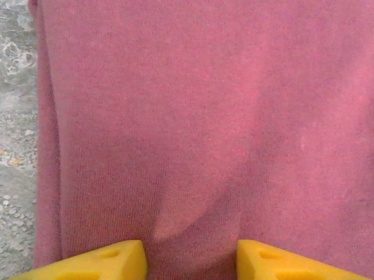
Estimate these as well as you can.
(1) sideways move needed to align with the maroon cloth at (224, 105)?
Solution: Right 1.3 cm.
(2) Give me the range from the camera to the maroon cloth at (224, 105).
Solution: 10.6 cm.
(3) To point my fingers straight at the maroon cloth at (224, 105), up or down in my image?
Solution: Up.
